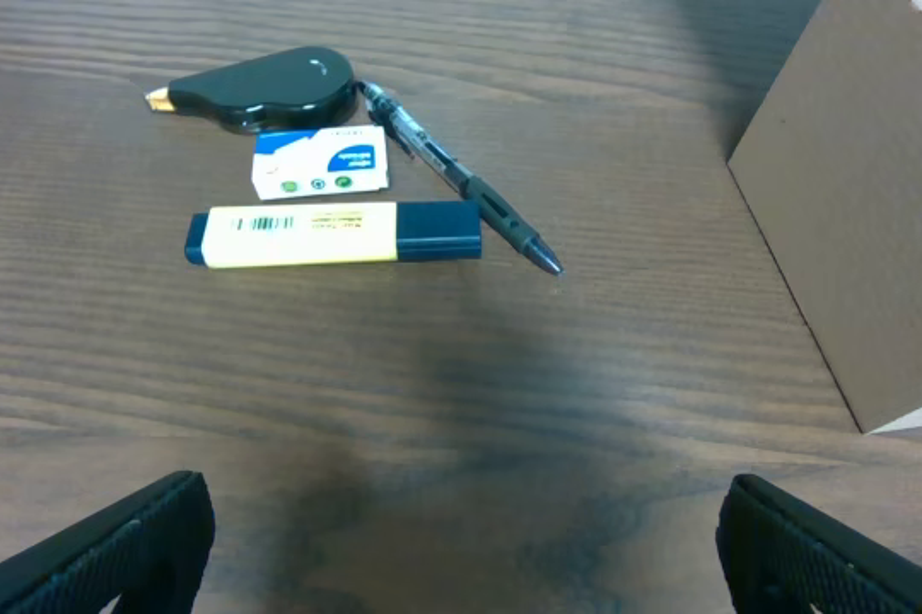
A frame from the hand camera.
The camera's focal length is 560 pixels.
Q: If this photo were flipped upside down, would the black tape dispenser at column 280, row 91 appear below the highlighter at column 270, row 236?
A: Yes.
Q: In a selfie-style mirrored version of this photo, is the highlighter at column 270, row 236 on the right side?
A: Yes.
Q: Suppose the picture is shown in a mirror. Does the highlighter at column 270, row 236 then appear on the right?
A: Yes.
